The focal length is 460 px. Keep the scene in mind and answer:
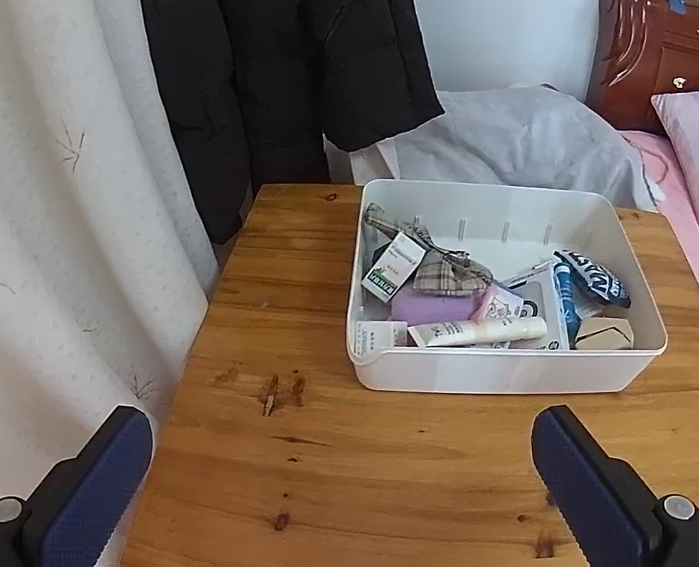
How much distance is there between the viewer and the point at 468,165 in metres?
0.76

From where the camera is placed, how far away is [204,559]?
0.32 m

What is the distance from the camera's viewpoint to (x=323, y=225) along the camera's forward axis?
592mm

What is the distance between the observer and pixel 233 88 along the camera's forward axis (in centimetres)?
55.5

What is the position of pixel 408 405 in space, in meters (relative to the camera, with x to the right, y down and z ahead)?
(0.054, 0.112, 0.413)

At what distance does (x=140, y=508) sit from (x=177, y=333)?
0.612 feet

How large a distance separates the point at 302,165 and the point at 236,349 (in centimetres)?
32.7

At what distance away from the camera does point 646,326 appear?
375 mm

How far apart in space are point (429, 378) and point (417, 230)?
174 mm

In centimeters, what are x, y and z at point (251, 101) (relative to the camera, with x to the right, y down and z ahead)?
(-13.0, -24.2, 57.3)

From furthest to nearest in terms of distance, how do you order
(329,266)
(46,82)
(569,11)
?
(569,11)
(329,266)
(46,82)

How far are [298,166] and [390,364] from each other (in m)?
0.39

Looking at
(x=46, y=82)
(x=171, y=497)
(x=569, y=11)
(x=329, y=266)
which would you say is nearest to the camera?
(x=46, y=82)

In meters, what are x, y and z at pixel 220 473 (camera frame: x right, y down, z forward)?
(-0.112, 0.167, 0.370)

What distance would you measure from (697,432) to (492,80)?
33.89 inches

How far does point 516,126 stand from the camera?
749mm

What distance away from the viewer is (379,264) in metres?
0.44

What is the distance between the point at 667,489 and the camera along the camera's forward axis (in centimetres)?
32.0

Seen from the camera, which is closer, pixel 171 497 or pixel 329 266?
pixel 171 497

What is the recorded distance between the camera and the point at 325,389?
16.88 inches

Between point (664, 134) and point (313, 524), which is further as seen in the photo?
point (664, 134)

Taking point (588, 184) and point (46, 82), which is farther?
point (588, 184)

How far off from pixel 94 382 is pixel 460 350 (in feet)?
0.99
